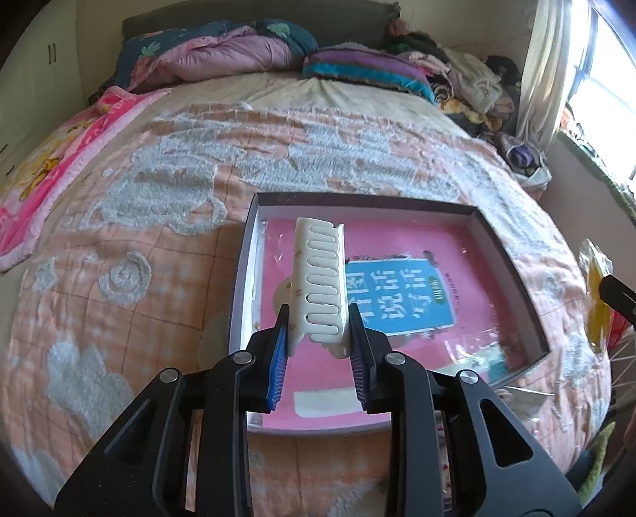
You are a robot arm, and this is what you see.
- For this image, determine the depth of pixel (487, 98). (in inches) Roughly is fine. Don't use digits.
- forty-one inches
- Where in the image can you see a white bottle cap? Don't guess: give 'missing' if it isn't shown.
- missing
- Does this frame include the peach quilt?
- yes
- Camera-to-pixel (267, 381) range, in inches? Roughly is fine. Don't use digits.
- three inches
